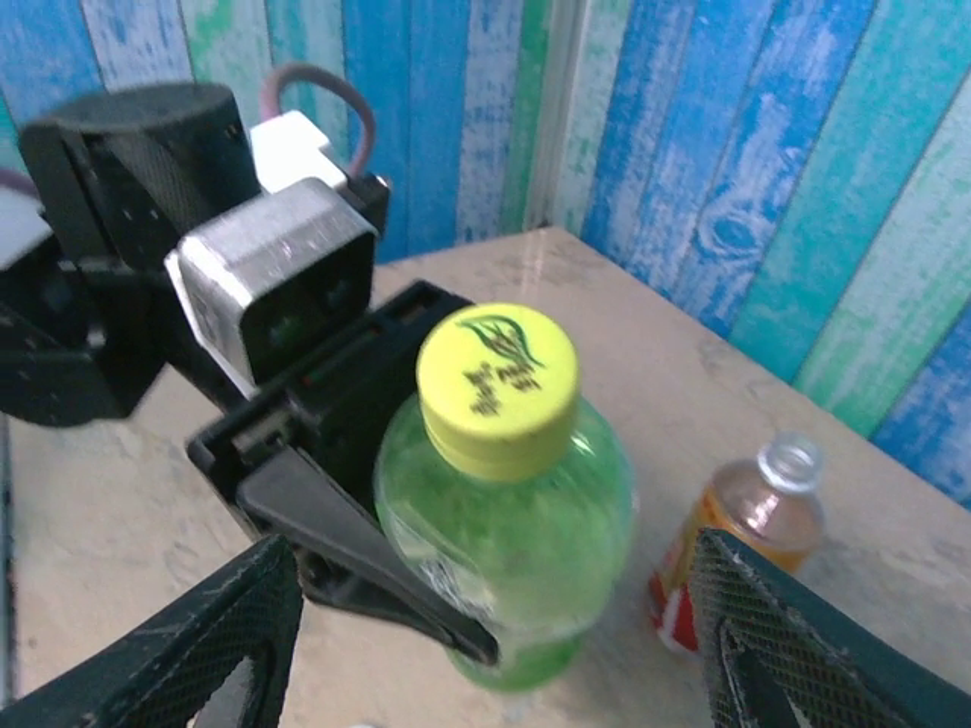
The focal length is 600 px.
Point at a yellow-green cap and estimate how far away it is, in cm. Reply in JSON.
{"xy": [496, 370], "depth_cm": 10.4}
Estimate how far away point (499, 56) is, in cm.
77.2
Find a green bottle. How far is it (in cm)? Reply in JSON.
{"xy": [516, 524], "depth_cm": 12.6}
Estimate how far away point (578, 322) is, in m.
0.71
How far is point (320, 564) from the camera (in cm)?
18.0
